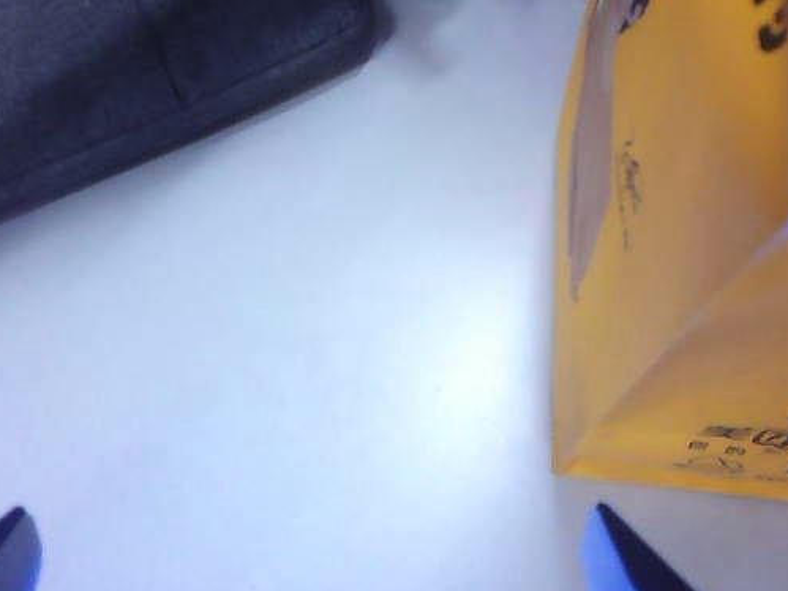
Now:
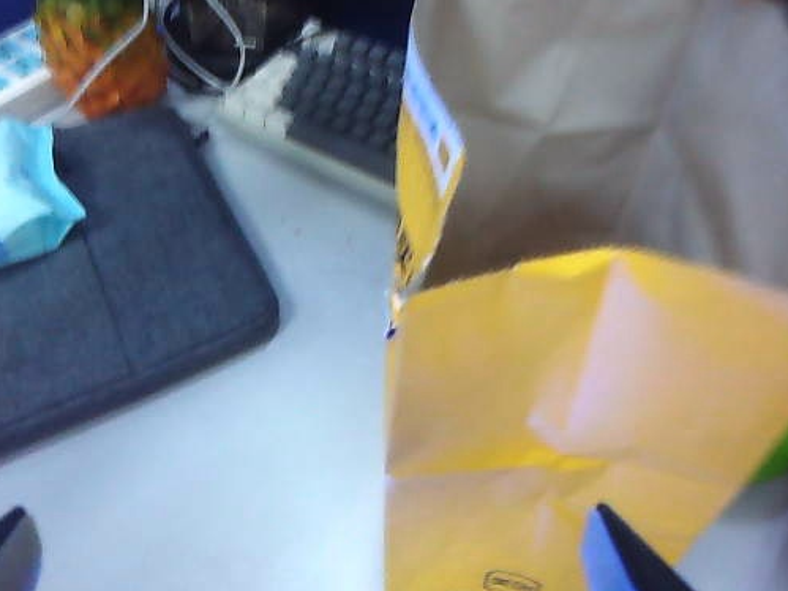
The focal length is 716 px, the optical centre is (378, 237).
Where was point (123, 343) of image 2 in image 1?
[168, 66]
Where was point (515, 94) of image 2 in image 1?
out of view
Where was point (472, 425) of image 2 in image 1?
out of view
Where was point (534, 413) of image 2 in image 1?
out of view
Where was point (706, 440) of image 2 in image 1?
out of view
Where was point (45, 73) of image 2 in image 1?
out of view
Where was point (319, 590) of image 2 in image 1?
[450, 384]
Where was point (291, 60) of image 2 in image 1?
out of view
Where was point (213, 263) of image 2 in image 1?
out of view
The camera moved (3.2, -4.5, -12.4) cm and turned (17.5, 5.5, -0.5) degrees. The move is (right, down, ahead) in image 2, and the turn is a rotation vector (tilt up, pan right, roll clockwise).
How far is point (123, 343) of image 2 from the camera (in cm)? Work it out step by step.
Same point in image 1: (168, 66)
Lens distortion: small
With the camera's turn undone = (168, 66) rotated by (-17.5, -5.5, 0.5) degrees = (98, 284)
Shift in y = 284 - 343 = -59 px
Pixels from centre = 284 - 237 = 47 px
Depth = (focal length · move down - pixels from centre · move ahead) / shift = (716 · (-4.5) - 47 · (-12.4)) / (-59) = (-3222 - (-582.8)) / (-59) = -2639.2 / (-59) = 44.7 cm
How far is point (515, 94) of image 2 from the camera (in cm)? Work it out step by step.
Same point in image 1: out of view, so can't triangulate
Depth by eye ≈ 26.1 cm
